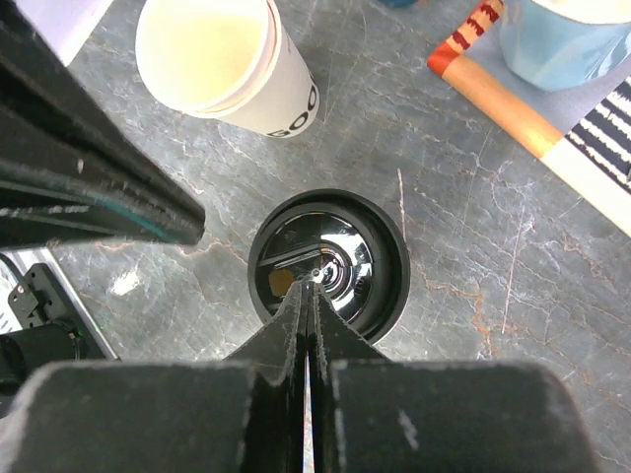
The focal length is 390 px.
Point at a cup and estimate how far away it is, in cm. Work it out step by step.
Location: (220, 59)
Edge pixels: (139, 68), (308, 68)
Apparent size = 308 − 139 = 169 px
True size ≈ 11.4 cm
Depth = focal length × true size / apparent size = 390 × 11.4 / 169 = 26.3 cm
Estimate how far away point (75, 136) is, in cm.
10.4
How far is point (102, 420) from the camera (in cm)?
3.1
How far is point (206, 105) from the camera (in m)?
0.22
